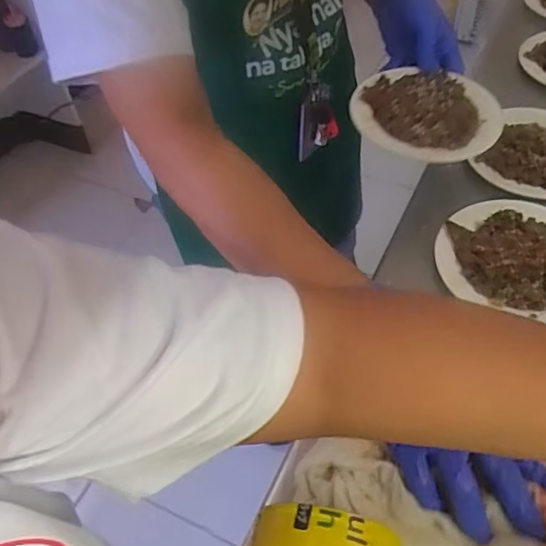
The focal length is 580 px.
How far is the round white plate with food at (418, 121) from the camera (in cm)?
58.1
